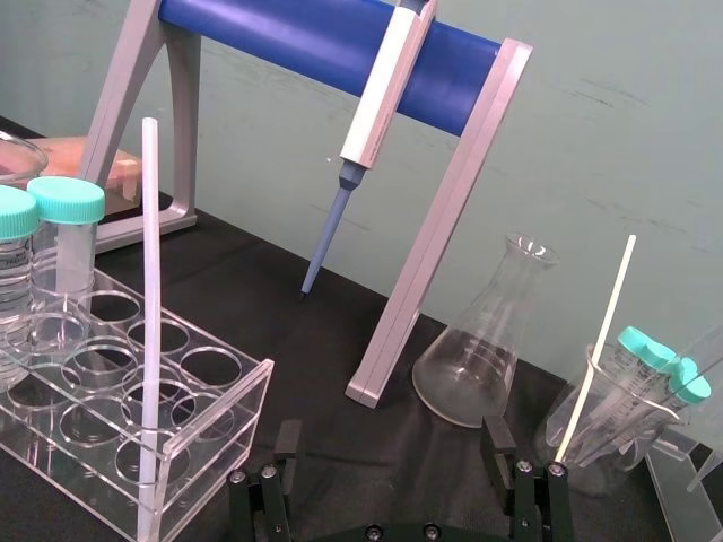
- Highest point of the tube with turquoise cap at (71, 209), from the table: 127mm.
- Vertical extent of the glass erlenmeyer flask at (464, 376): 145mm.
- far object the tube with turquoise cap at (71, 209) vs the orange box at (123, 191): The orange box.
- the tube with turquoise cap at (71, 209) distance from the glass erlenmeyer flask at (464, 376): 278mm.
